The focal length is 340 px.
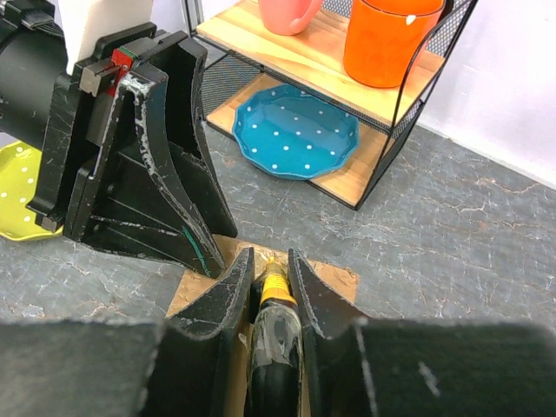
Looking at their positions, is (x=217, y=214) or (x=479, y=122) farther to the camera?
(x=479, y=122)

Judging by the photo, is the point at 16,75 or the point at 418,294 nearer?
the point at 16,75

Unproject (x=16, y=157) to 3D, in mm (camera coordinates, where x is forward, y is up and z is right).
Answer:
(508, 78, -392)

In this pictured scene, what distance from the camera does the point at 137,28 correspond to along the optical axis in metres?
0.148

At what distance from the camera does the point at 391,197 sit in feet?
1.679

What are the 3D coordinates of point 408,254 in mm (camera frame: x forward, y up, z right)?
(462, -62, 180)

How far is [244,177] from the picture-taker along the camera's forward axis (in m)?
0.520

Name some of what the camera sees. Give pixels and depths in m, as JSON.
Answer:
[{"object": "blue dotted plate", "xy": [295, 130], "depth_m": 0.542}, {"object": "yellow utility knife", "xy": [274, 291], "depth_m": 0.099}]

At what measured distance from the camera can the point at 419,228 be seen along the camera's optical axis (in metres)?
0.485

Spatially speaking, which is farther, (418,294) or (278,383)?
(418,294)

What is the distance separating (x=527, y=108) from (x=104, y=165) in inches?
23.36

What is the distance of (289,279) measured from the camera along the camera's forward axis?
0.357 feet

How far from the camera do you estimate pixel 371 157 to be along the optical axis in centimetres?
53.3

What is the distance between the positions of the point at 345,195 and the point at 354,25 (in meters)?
0.224

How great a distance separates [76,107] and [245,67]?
557mm

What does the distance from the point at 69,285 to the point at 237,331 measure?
435 millimetres

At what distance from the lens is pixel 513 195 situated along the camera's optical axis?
52.5cm

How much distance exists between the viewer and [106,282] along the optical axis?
42.3 cm
